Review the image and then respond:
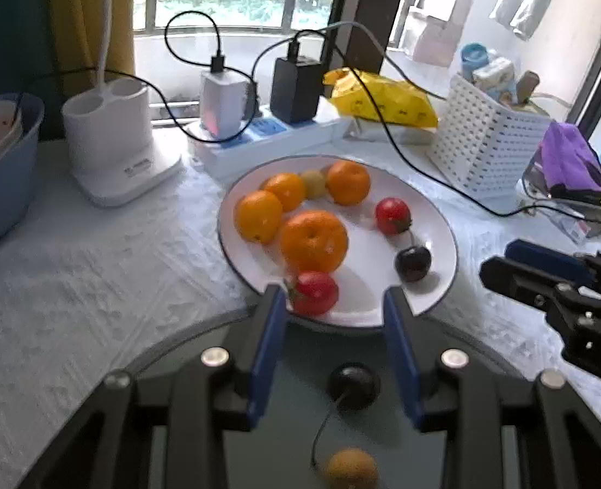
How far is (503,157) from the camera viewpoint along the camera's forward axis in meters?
0.296

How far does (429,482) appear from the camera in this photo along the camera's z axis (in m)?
0.143

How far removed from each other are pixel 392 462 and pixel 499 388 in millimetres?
121

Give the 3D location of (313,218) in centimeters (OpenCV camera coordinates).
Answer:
(0.8, -1.6, 21.1)

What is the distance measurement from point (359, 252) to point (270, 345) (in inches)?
6.70

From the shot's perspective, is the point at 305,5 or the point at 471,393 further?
the point at 305,5

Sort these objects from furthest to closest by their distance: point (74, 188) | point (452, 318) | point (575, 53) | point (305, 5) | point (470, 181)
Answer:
point (575, 53) → point (305, 5) → point (470, 181) → point (74, 188) → point (452, 318)

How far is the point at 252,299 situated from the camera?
0.724 feet

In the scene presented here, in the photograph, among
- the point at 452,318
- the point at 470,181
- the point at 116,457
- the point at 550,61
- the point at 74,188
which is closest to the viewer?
the point at 116,457

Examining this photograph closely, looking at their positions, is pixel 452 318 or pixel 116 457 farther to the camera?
pixel 452 318

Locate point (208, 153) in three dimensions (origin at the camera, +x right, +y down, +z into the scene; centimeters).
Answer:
(-8.5, -8.2, 29.1)

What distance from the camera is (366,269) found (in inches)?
9.53

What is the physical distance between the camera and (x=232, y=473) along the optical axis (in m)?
0.140

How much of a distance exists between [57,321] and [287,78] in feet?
0.961

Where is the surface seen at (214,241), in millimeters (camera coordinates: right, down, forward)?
(-66, -1, 249)

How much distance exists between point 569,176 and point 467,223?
0.226m

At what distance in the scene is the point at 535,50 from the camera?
0.948 m

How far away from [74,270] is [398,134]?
37.1cm

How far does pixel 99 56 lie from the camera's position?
0.217 m

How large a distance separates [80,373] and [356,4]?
1.512 feet

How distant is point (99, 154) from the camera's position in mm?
251

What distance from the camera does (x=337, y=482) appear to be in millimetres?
128

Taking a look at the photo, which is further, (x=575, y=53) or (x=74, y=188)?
(x=575, y=53)
